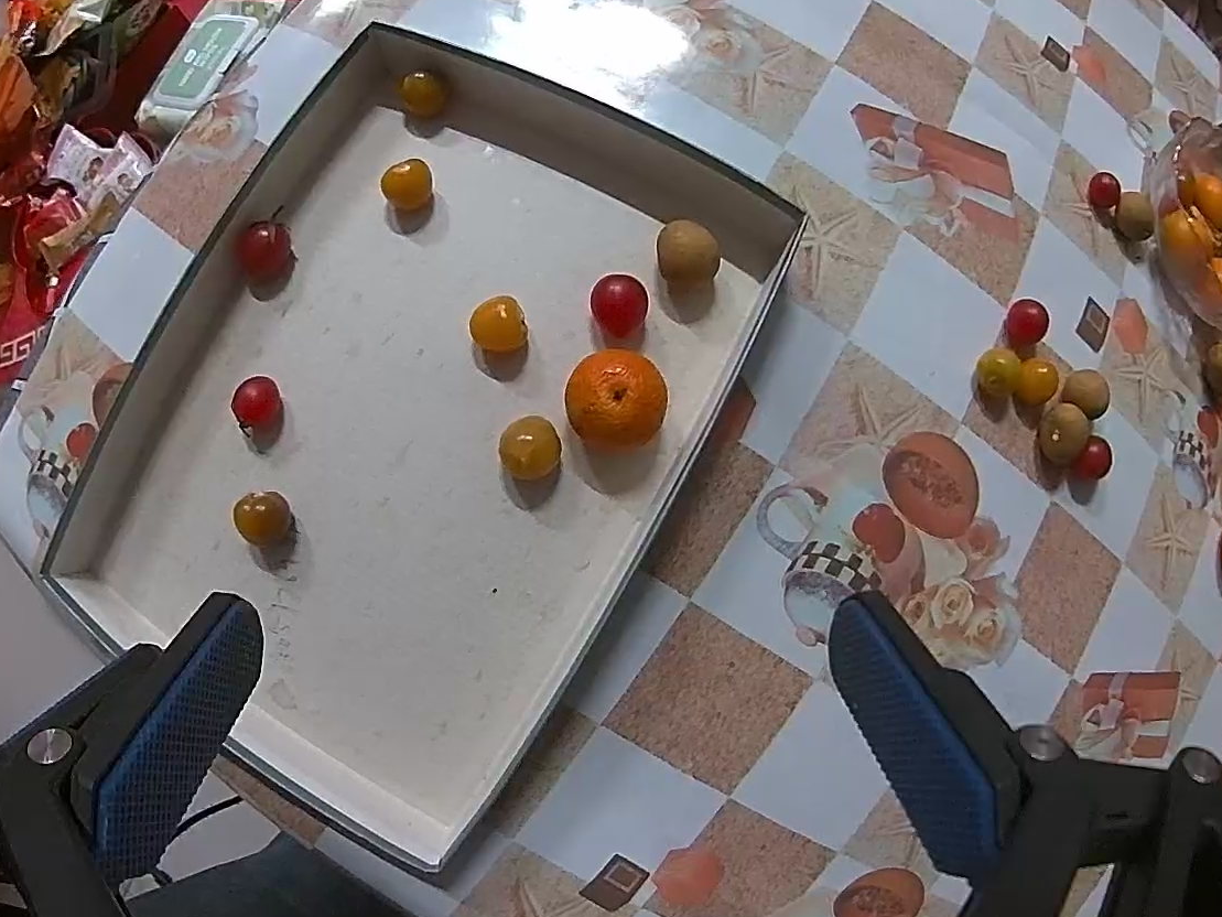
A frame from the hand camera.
Prompt: If claim one is that the orange at (617,397) is narrower than the shallow white tray at (434,601) and claim two is that the orange at (617,397) is wider than the shallow white tray at (434,601), which is accurate, claim one or claim two? Answer in JSON.
Response: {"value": "claim one"}

Prompt: In the sentence 'the orange at (617,397) is ___ than the shallow white tray at (434,601)', which word makes the sentence false, smaller or bigger? Answer in JSON.
Response: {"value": "bigger"}

